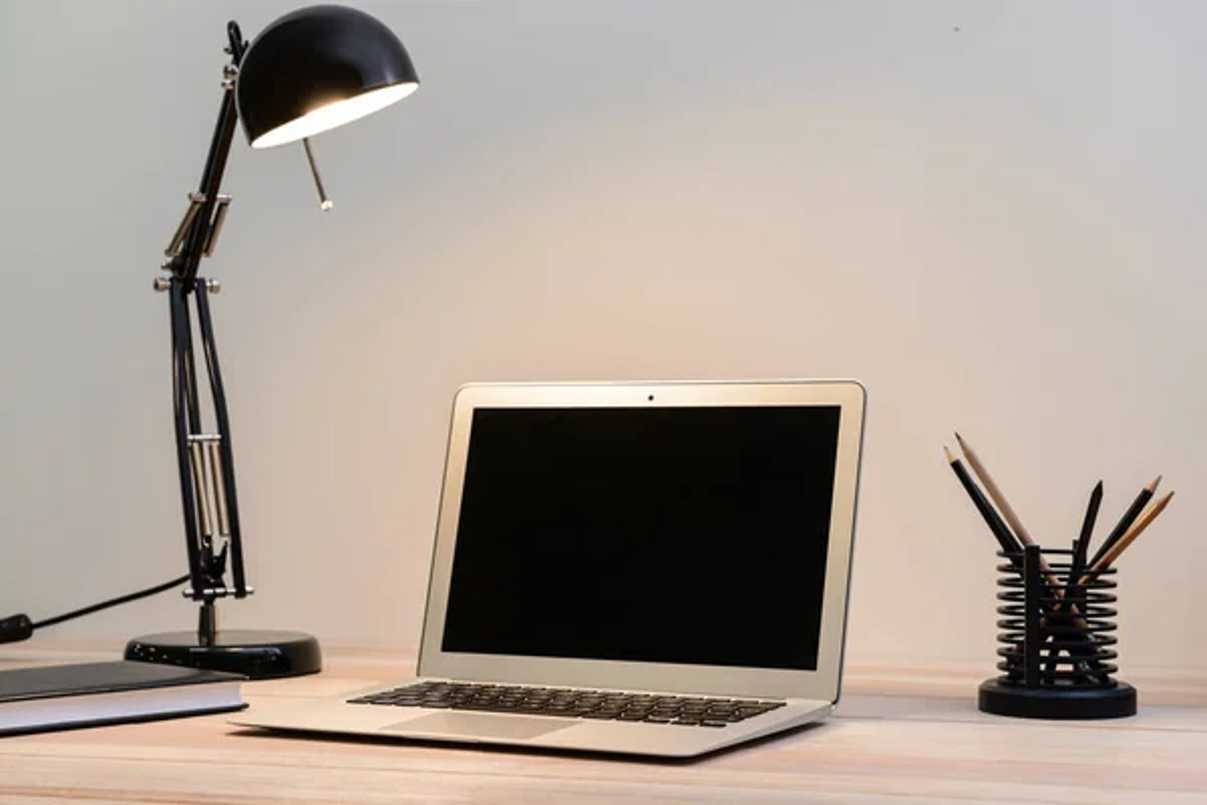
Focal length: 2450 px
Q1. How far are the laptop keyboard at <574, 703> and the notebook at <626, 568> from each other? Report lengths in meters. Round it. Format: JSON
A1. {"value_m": 0.15}

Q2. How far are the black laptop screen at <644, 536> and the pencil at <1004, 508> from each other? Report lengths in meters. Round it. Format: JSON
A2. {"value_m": 0.25}

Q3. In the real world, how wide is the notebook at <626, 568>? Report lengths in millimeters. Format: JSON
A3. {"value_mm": 277}

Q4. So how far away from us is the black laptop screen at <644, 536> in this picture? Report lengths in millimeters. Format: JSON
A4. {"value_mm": 1736}

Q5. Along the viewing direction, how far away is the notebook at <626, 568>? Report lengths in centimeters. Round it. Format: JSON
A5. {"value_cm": 173}

